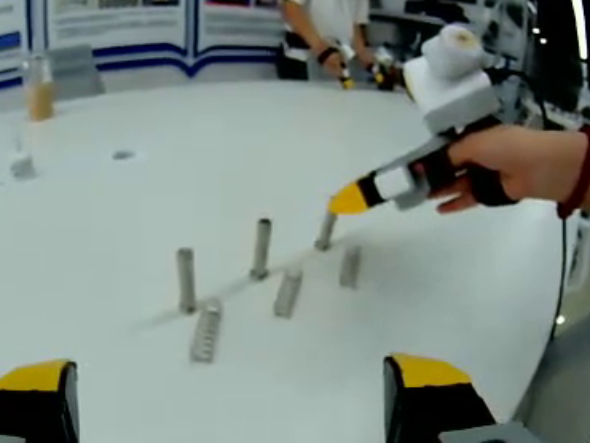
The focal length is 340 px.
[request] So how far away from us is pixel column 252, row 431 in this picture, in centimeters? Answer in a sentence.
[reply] The distance between the lens and pixel column 252, row 431 is 18.1 cm.
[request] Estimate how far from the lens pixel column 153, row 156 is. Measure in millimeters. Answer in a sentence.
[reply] Measured from the camera, pixel column 153, row 156 is 506 mm away.
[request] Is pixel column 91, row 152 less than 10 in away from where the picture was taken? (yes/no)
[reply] no
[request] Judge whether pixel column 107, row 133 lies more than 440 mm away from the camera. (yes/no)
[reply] yes
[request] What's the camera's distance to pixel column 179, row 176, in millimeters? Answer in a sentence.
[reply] The estimated depth of pixel column 179, row 176 from the camera is 458 mm.
